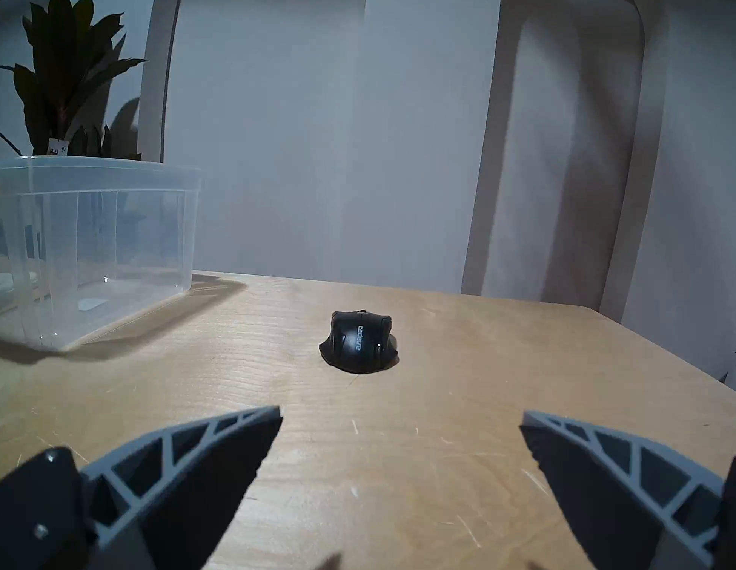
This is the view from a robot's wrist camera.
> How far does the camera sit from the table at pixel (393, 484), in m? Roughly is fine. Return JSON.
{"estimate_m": 0.19}
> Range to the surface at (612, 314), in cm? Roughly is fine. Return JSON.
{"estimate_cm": 162}
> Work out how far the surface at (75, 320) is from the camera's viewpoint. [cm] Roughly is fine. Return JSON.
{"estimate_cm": 32}
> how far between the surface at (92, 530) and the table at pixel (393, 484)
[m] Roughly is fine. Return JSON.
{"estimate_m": 0.17}
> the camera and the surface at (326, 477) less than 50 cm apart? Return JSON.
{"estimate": true}
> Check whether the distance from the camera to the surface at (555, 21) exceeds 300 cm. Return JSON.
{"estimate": false}
